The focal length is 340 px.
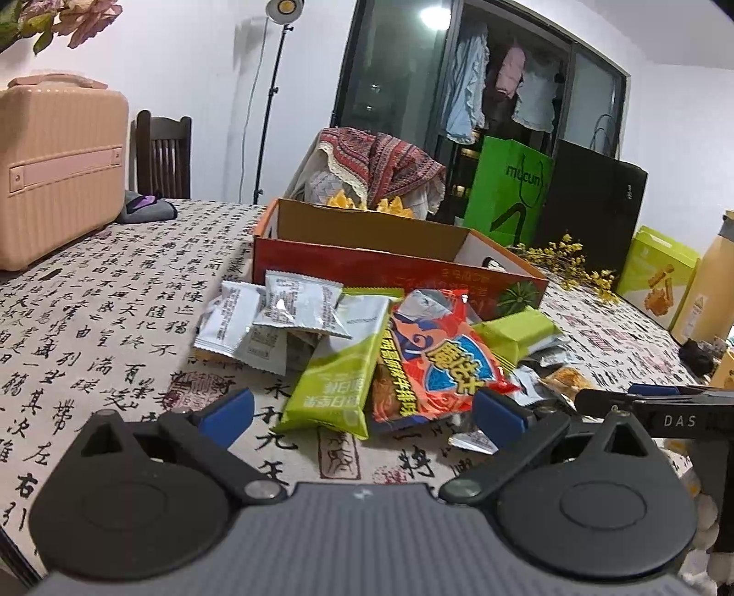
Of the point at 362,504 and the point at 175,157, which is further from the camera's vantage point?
the point at 175,157

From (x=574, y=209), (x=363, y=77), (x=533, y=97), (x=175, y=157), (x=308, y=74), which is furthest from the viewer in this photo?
(x=533, y=97)

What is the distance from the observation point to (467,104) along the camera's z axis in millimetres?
2366

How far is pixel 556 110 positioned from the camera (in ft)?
8.390

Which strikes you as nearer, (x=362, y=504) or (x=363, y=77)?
(x=362, y=504)

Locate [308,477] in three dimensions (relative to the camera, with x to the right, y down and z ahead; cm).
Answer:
(-3.0, 9.2, 16.6)

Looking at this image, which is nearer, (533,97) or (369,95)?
(369,95)

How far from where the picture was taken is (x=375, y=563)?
0.041 metres

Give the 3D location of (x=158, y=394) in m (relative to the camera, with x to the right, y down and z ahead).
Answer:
(-0.137, 0.060, 0.194)

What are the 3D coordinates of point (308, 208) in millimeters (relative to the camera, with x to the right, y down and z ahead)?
(-84, -147, 504)

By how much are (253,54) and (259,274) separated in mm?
1850

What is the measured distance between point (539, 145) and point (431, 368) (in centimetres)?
360.5

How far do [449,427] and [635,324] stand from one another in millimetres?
569

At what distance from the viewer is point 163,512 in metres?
0.045

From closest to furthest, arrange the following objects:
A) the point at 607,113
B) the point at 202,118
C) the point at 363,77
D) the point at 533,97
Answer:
the point at 202,118, the point at 363,77, the point at 607,113, the point at 533,97

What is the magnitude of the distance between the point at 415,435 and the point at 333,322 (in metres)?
0.093

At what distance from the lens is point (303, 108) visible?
5.595 feet

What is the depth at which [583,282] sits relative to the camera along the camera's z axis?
0.660m

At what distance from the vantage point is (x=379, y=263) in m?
0.319

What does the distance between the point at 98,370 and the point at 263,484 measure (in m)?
0.220

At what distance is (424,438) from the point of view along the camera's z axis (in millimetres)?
209

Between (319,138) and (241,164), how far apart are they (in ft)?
2.324

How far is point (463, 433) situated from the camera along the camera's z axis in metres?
0.206
